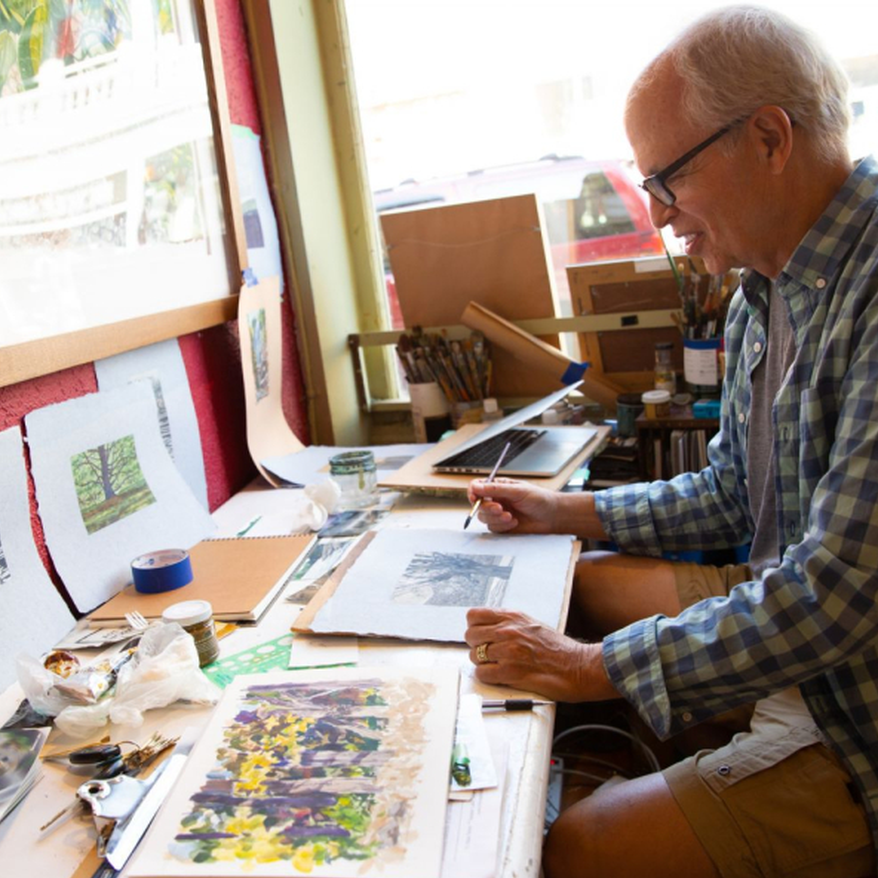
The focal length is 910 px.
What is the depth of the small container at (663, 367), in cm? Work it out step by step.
Opposite edges: (666, 342), (668, 393)
Physical size ≈ 11.2 cm
Size in pixels = √((668 − 666)² + (393 − 342)²) = 51 px
Distance from the camera = focal length × physical size / size in pixels = 910 × 11.2 / 51 = 199.8 cm
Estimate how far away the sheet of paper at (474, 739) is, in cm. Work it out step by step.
Opposite edges: (474, 692), (474, 792)
Physical size ≈ 9.3 cm
Size in pixels = 792 − 692 = 100 px
Distance from the camera = focal length × physical size / size in pixels = 910 × 9.3 / 100 = 84.6 cm
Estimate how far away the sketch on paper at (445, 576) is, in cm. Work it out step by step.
Opposite edges: (399, 577), (508, 582)
Physical size ≈ 14.5 cm
Size in pixels = √((508 − 399)² + (582 − 577)²) = 109 px
Distance from the camera = focal length × physical size / size in pixels = 910 × 14.5 / 109 = 121.1 cm
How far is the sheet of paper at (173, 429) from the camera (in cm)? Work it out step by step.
Opposite edges: (160, 342), (207, 511)
Physical size ≈ 31.2 cm
Size in pixels = √((207 − 160)² + (511 − 342)²) = 175 px
Distance from the camera = focal length × physical size / size in pixels = 910 × 31.2 / 175 = 162.2 cm
